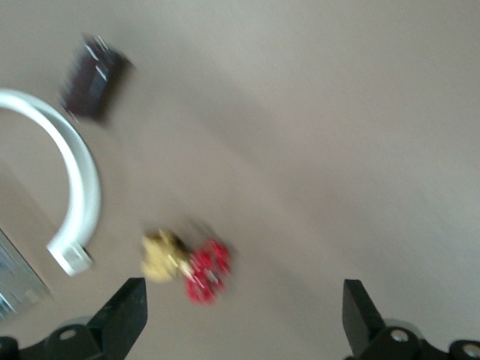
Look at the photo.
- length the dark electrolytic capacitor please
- Around 6.3 cm
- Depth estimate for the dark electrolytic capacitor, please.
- Around 26.1 cm
